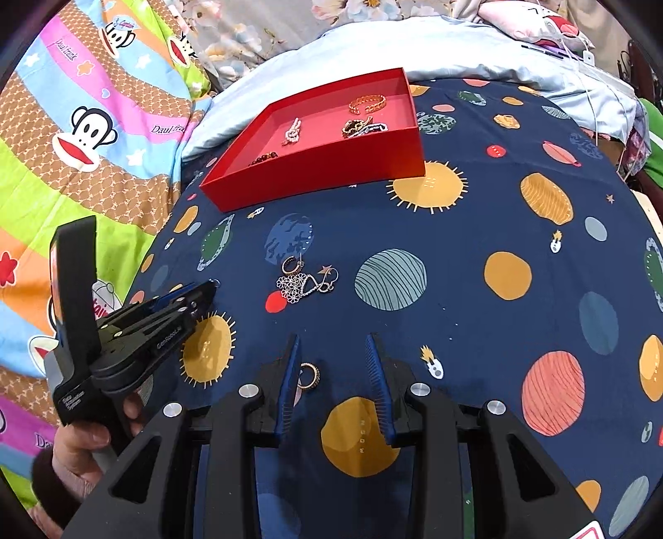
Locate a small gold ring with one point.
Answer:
(309, 375)

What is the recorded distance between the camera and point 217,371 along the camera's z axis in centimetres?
17.9

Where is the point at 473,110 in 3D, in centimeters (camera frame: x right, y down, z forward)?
(18.0, -21.6, 24.0)

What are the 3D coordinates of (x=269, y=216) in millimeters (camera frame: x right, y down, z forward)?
(-65, -64, 251)

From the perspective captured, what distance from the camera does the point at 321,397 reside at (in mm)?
143

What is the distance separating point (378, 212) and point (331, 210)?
4.4cm

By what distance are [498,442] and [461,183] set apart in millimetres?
196

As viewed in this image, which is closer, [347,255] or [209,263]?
[347,255]

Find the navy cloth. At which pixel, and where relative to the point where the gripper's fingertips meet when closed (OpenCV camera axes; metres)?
(477,257), offset (0.094, -0.051, 0.022)

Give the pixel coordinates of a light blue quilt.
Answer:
[456, 46]

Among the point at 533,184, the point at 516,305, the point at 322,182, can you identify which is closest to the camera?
the point at 516,305

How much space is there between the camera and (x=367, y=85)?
1.037ft

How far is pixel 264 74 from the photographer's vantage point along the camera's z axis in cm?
71.3

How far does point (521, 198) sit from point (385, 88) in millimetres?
289

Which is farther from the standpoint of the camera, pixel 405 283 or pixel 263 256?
pixel 263 256

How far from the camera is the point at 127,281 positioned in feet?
1.194

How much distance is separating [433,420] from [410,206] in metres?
0.168

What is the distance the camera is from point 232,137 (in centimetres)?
45.8

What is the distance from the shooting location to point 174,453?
4.3 centimetres

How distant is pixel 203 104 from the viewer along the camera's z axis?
2.135ft
